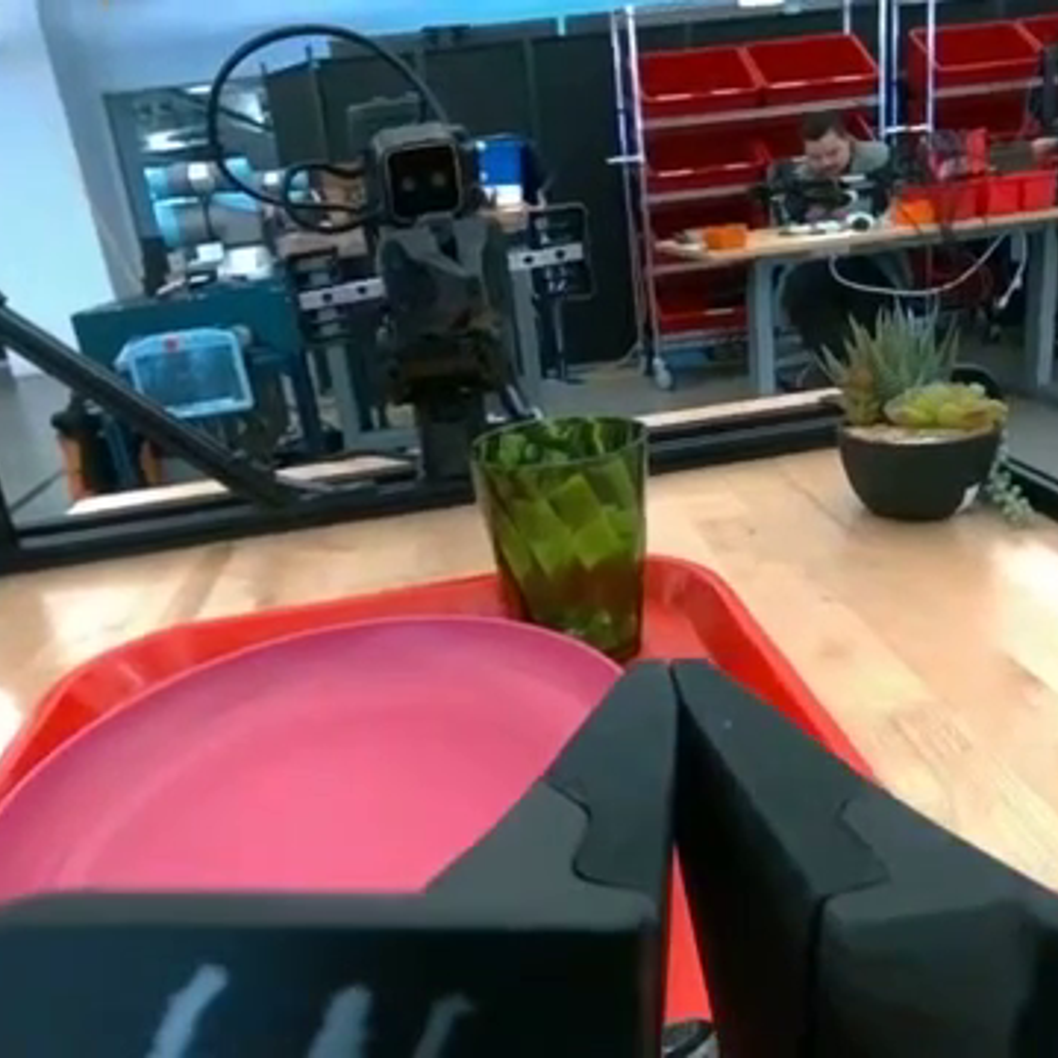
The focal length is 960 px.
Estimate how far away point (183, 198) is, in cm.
340.8
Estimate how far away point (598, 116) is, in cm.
401.6
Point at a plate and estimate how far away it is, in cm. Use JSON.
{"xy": [304, 774], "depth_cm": 40.2}
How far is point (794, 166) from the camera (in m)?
3.478
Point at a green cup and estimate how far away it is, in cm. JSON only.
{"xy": [556, 468], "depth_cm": 43.1}
